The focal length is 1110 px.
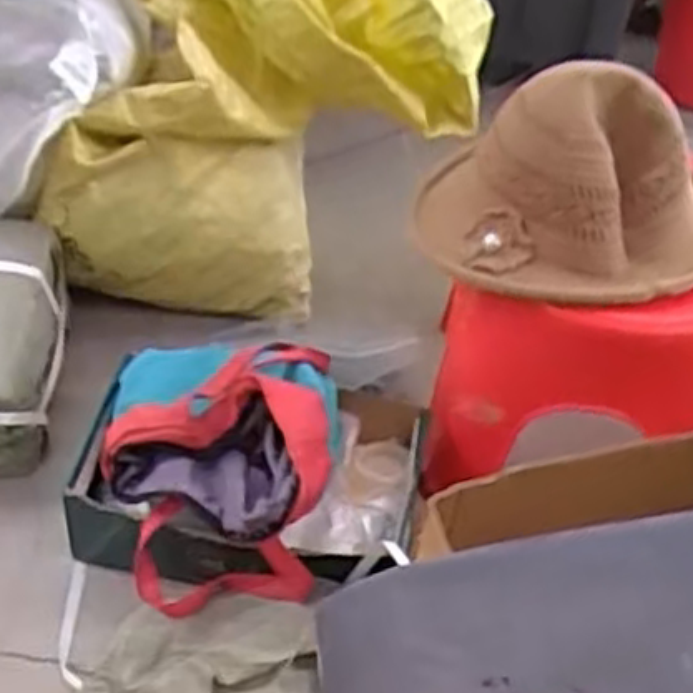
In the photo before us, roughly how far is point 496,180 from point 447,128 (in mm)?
320

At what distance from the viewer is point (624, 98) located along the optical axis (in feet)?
3.134

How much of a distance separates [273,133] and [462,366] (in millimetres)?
394

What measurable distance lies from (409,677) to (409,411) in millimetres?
658

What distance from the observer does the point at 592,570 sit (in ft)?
1.532

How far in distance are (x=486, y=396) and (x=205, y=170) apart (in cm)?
41.9

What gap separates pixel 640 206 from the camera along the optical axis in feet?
3.258

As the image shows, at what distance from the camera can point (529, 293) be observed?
961mm

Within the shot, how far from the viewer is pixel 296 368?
0.994m

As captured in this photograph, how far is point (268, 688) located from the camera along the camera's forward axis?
89.7 centimetres

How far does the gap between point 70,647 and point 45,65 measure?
0.530 m

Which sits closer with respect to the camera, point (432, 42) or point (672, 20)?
point (432, 42)

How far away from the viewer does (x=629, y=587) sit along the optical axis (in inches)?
18.30

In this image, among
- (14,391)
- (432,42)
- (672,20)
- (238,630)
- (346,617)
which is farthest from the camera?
(672,20)

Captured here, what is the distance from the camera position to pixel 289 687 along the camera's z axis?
895 mm

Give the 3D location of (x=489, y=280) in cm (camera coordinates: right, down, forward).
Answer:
(12.6, -5.7, 98.4)

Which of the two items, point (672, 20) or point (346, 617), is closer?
point (346, 617)

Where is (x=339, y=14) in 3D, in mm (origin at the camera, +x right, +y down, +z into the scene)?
(-8, -378, 1304)

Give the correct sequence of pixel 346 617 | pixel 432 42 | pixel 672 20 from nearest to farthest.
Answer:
pixel 346 617
pixel 432 42
pixel 672 20

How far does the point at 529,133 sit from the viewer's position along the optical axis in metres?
0.975

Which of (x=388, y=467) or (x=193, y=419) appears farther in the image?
(x=388, y=467)

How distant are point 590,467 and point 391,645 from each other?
46.7cm

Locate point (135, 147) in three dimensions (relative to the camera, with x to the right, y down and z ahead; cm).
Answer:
(-21.7, -20.3, 115.9)
